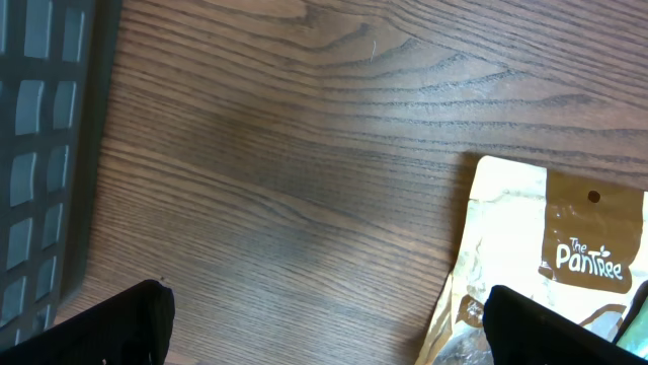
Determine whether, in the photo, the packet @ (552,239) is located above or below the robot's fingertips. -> above
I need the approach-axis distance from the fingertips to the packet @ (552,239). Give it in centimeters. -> 8.7 cm
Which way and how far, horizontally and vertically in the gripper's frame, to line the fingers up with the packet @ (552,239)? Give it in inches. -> 5.3 in right, 1.6 in down
